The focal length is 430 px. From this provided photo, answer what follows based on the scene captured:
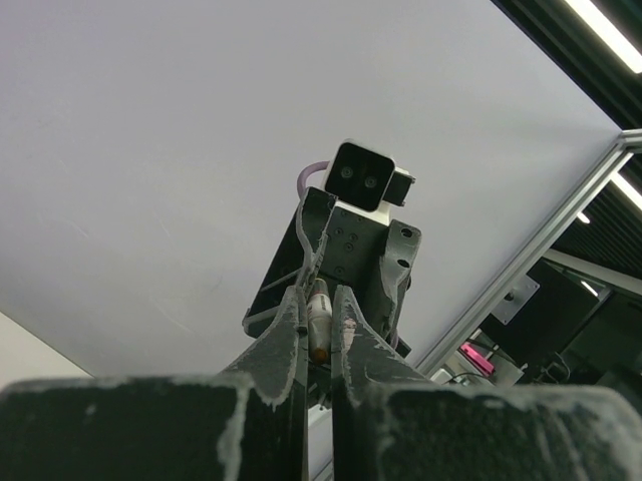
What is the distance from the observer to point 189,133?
754 millimetres

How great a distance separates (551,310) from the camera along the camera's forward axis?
2.989 feet

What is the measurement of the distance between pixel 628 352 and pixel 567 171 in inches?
188.69

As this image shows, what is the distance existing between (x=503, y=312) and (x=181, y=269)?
26.86 inches

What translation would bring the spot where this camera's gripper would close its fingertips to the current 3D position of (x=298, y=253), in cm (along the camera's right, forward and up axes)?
(-1.4, 11.5, 1.1)

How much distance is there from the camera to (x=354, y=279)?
0.264 m

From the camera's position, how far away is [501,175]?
2.582ft

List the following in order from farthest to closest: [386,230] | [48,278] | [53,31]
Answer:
[48,278] > [53,31] > [386,230]

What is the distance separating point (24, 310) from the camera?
789 mm

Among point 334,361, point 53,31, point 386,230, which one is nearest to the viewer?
point 334,361

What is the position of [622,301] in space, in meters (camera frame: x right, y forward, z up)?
(3.415, 4.803, -0.687)

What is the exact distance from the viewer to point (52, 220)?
768 millimetres

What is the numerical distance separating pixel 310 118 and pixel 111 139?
345 millimetres

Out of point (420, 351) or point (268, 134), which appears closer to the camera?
point (268, 134)

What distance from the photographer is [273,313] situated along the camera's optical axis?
23.1 centimetres

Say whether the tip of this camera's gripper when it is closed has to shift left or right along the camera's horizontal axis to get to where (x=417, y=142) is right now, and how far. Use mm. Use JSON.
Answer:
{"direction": "right", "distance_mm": 173}

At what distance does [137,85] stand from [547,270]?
886 millimetres

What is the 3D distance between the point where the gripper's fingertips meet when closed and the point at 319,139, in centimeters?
64.5

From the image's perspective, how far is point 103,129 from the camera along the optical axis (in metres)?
0.747

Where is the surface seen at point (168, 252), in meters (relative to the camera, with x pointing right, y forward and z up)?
(-0.275, 0.785, -0.021)

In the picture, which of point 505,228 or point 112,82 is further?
point 505,228

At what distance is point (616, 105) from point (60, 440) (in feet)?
10.843

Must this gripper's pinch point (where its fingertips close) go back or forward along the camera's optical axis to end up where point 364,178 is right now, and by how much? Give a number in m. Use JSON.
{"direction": "forward", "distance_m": 0.157}

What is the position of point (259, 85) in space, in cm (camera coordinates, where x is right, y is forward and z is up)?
(-10.5, 74.6, 26.6)

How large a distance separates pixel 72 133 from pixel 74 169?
0.061 meters

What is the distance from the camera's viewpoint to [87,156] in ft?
2.471
